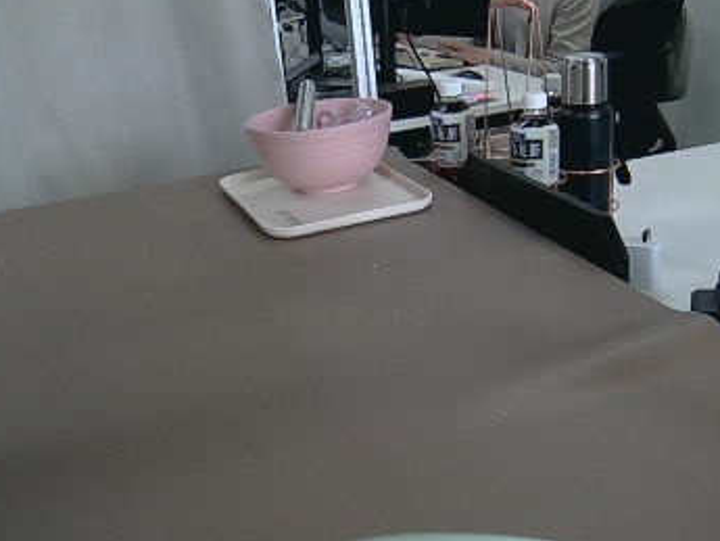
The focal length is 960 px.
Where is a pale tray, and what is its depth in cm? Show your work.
Pixel: (286, 214)
Opposite edges: (241, 204), (431, 198)
Apparent size = sqrt((431 - 241)^2 + (204 - 198)^2) = 190 px
Actual size: about 25.6 cm
Depth = focal length * actual size / apparent size = 960 * 25.6 / 190 = 129.3 cm
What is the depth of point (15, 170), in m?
1.91
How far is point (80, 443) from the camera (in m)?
0.74
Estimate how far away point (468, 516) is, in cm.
60.2
